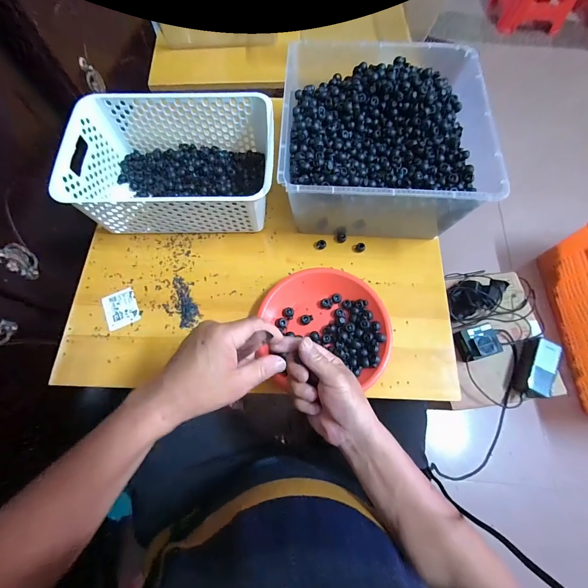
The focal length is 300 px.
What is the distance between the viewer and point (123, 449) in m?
0.26

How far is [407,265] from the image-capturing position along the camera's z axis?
0.51 metres

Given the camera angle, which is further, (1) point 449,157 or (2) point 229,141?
(2) point 229,141

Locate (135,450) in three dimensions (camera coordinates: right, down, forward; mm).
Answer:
(-137, 135, 259)

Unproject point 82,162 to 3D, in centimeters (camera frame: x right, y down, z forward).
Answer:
(-33.8, -21.0, 47.9)

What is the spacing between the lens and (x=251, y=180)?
54.2cm

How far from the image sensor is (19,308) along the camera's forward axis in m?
0.48

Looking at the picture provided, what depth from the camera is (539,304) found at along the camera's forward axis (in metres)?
1.04

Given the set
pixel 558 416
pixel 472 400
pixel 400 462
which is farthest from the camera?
pixel 558 416

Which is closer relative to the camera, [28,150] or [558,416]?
[28,150]

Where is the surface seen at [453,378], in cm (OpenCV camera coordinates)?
(23.7, 12.5, 44.7)

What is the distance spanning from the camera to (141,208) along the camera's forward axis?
1.501ft

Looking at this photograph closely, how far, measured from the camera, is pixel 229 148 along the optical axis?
566mm

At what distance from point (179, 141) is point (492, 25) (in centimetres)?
213.4

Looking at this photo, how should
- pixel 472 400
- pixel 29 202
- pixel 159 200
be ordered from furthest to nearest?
pixel 472 400 → pixel 29 202 → pixel 159 200

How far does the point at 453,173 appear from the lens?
0.45m

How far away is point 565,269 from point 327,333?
0.94 metres

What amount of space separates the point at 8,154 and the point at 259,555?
0.62m

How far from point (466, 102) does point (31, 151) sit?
69.2cm

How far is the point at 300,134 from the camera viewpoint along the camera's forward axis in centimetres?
45.6

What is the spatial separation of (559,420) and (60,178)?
1556 millimetres

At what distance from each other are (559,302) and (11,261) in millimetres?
1385
